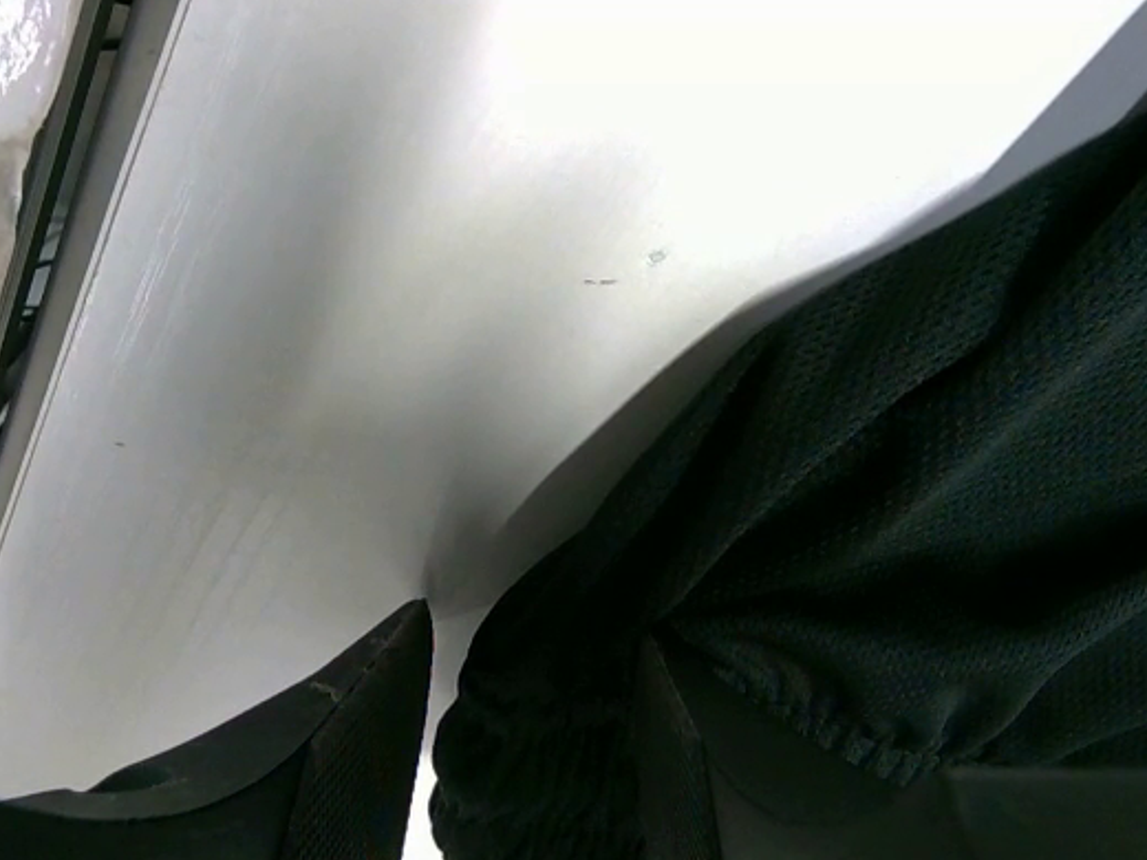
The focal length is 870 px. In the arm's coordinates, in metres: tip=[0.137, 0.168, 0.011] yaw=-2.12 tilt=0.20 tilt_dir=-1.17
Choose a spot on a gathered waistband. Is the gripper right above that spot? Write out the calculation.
Gathered waistband: at (543, 781)
Spot straight below the gripper: (528, 620)
Error right in the picture ≈ 0.000 m
Error up in the picture ≈ -0.026 m
Picture right, in the arm's axes = (cos(yaw), sin(yaw)) = (cos(-2.12), sin(-2.12)) = (-0.522, -0.853)
Picture up, in the arm's axes = (-sin(yaw), cos(yaw)) = (0.853, -0.522)
Move = error right * picture right + error up * picture up = 0.000 * (-0.522, -0.853) + (-0.026) * (0.853, -0.522) = (-0.022, 0.014) m
New position = tip + move = (0.137, 0.168) + (-0.022, 0.014) = (0.115, 0.182) m
Length of the move = sqrt((-0.022)^2 + 0.014^2) = 0.026 m
Lined up (within 0.02 m)? 0.026 >= 0.02, so no
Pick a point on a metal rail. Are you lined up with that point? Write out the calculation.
Metal rail: at (3, 340)
Spot straight below the gripper: (528, 620)
Error right in the picture ≈ -0.064 m
Error up in the picture ≈ 0.058 m
Picture right, in the arm's axes = (cos(yaw), sin(yaw)) = (cos(-2.12), sin(-2.12)) = (-0.522, -0.853)
Picture up, in the arm's axes = (-sin(yaw), cos(yaw)) = (0.853, -0.522)
Move = error right * picture right + error up * picture up = -0.064 * (-0.522, -0.853) + 0.058 * (0.853, -0.522) = (0.083, 0.024) m
New position = tip + move = (0.137, 0.168) + (0.083, 0.024) = (0.220, 0.192) m
Length of the move = sqrt(0.083^2 + 0.024^2) = 0.086 m
Lined up (within 0.02 m)? 0.086 >= 0.02, so no
